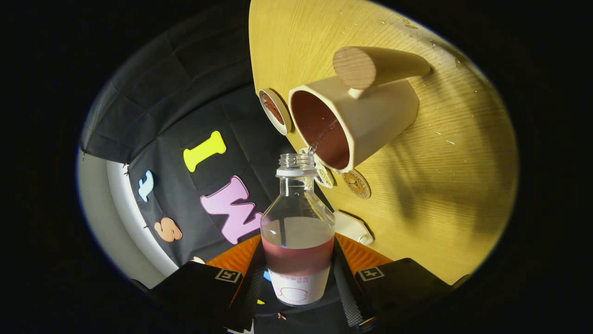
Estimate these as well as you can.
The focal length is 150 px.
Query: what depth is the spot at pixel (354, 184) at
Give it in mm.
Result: 343 mm
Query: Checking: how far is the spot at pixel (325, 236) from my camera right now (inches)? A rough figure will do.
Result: 4 in
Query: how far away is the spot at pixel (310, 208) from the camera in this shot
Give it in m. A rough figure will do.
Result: 0.11 m
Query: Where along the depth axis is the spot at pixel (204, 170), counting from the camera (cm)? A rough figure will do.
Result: 69 cm
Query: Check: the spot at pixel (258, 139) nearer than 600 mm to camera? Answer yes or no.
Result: no
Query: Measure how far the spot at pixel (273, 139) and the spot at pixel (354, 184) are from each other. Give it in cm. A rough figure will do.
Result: 54 cm
